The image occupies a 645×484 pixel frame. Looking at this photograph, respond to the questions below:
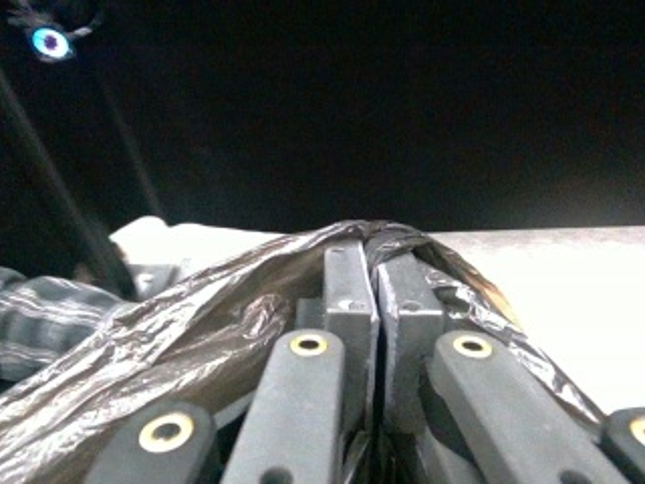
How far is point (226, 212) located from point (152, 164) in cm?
26.2

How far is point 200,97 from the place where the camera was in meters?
1.130

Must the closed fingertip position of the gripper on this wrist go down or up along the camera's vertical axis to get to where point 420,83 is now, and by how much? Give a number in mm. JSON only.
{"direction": "up", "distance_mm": 376}

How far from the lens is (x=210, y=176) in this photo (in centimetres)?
129.9

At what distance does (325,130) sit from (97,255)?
0.747m

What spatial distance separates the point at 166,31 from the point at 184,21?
5.5 centimetres

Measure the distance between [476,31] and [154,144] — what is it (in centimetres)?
88.8

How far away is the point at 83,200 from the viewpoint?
1.208 m

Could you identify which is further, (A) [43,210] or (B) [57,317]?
(A) [43,210]

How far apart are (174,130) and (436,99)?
2.305 feet

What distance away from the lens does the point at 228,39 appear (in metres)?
1.022

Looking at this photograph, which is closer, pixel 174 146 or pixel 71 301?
pixel 71 301

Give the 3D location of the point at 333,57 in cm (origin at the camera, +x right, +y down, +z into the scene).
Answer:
(2.6, -42.8, 101.4)

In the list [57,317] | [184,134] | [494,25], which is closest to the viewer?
[57,317]

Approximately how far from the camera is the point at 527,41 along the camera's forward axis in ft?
3.054

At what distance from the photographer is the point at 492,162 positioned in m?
1.125

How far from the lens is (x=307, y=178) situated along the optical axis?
124.6 cm

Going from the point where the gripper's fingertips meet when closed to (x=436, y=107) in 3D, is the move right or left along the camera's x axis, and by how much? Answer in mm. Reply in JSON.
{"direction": "right", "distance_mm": 265}

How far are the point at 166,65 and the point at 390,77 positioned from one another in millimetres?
554

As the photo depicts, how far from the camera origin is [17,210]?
1081 mm

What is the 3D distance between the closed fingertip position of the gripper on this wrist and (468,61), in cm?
100.4

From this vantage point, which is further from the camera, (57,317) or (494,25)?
(494,25)

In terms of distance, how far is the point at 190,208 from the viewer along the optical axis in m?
1.401

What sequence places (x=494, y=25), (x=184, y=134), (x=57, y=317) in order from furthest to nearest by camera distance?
1. (x=184, y=134)
2. (x=494, y=25)
3. (x=57, y=317)

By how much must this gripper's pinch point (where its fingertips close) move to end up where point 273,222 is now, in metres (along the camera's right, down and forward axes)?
(-0.163, -0.067, 1.266)

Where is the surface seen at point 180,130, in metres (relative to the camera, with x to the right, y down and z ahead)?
(-0.393, -0.310, 1.207)

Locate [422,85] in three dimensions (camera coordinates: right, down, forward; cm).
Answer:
(23.4, -36.6, 102.6)
